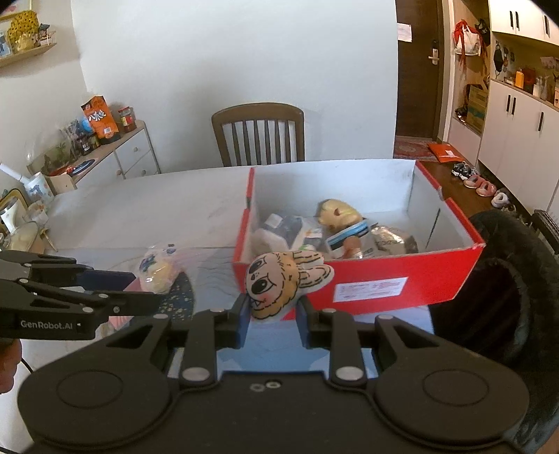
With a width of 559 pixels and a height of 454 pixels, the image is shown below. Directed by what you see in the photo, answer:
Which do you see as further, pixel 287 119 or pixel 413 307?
pixel 287 119

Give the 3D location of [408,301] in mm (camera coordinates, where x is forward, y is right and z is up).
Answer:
(287, 167, -78)

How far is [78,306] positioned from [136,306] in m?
0.046

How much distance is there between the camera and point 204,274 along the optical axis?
15.41 inches

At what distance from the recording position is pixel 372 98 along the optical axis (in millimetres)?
1042

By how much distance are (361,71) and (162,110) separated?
1.006 metres

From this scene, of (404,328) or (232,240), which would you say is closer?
(404,328)

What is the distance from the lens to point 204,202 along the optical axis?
549 millimetres

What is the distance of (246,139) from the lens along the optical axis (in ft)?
4.037

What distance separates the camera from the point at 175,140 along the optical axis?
4.184 feet

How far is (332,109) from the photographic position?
3.634 ft

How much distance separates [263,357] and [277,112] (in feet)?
3.487

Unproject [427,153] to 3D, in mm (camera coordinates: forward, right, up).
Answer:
(2290, 1612, 892)

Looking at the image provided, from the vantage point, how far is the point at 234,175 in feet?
2.038

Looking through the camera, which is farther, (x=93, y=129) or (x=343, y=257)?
(x=93, y=129)

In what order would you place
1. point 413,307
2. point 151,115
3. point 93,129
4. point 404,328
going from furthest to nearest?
point 151,115 > point 93,129 > point 413,307 > point 404,328

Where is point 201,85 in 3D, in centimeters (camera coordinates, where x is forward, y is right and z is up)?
(106.6, -35.6, 74.2)

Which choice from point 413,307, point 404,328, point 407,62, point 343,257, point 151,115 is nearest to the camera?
point 404,328

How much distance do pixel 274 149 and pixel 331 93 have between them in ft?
1.312

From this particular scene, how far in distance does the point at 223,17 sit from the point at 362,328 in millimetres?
1286

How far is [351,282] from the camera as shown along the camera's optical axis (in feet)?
0.844

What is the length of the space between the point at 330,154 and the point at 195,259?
106.0 centimetres

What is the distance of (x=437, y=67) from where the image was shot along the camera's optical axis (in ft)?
6.405
